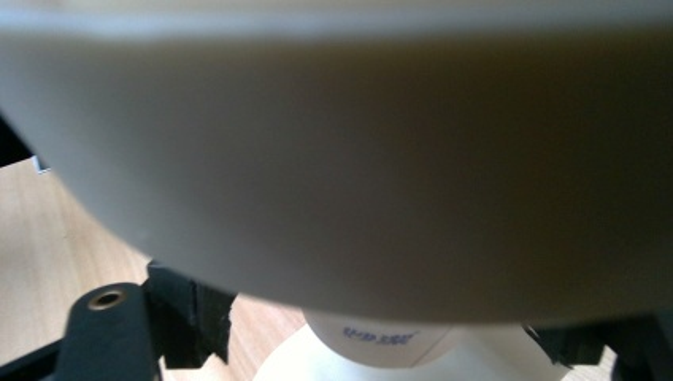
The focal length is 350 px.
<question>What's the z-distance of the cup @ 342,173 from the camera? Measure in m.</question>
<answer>0.047 meters.</answer>
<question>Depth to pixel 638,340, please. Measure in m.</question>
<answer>0.063 meters.</answer>
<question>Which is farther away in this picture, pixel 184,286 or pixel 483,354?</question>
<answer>Pixel 483,354.</answer>
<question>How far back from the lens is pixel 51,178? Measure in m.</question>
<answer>0.327 meters.</answer>
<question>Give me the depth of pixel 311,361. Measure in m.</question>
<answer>0.178 meters.</answer>
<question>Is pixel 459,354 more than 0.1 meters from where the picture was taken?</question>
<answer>Yes.</answer>
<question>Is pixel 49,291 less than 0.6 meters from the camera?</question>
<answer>Yes.</answer>
